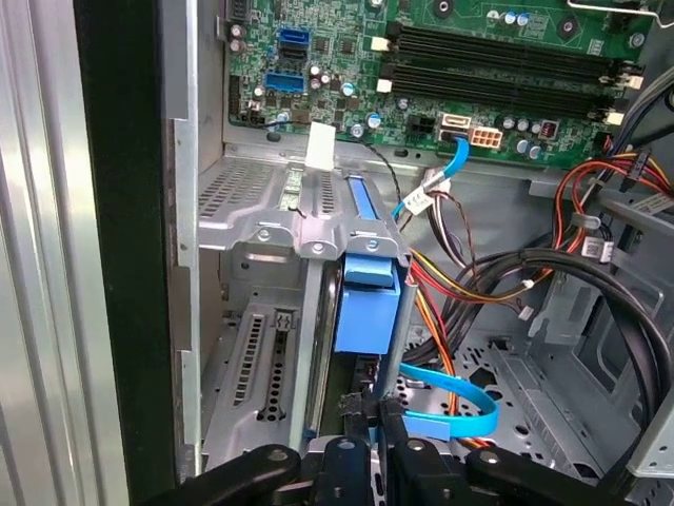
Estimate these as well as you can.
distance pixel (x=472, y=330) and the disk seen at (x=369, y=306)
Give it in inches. That's roughly 8.9 inches.
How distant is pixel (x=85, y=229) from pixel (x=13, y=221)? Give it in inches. About 2.0 inches apart.
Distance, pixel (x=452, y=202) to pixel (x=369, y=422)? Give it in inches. Around 7.4 inches, point to point.
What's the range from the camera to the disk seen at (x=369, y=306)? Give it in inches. That's 6.0 inches.
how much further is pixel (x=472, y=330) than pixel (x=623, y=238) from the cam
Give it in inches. I'd say 3.7 inches.
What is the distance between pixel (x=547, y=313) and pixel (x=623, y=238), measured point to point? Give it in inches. I get 2.6 inches.
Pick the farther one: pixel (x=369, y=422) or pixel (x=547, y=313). The more distant is pixel (x=547, y=313).
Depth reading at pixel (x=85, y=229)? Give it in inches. Depth: 12.0 inches.
